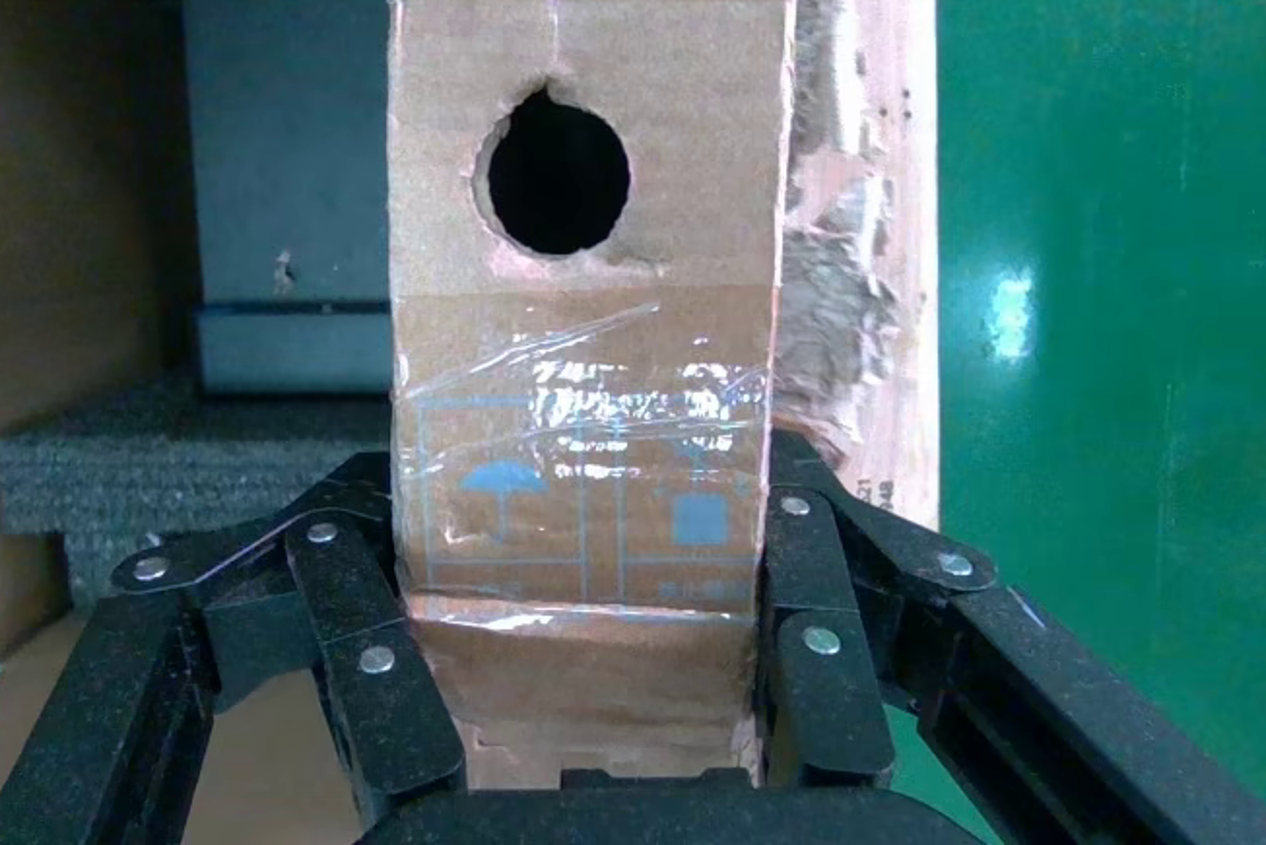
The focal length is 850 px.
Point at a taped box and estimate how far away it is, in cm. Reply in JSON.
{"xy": [593, 72], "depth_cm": 9.6}
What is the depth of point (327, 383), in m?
0.374
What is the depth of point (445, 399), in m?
0.105
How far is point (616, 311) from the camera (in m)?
0.101
